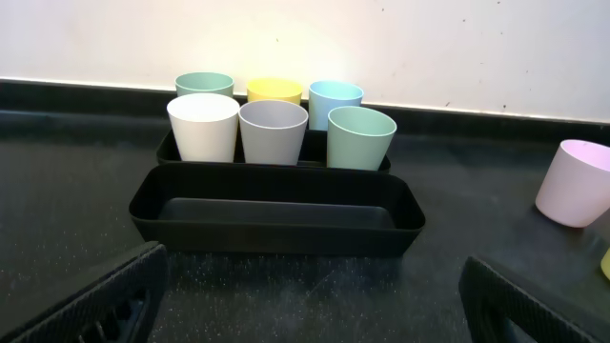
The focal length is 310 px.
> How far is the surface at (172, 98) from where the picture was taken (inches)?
18.5 inches
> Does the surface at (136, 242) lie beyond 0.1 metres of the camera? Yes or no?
yes
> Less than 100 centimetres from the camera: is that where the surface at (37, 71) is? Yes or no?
yes
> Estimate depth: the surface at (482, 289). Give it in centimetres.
8.5 centimetres
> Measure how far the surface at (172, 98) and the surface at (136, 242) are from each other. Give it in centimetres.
25.9 centimetres
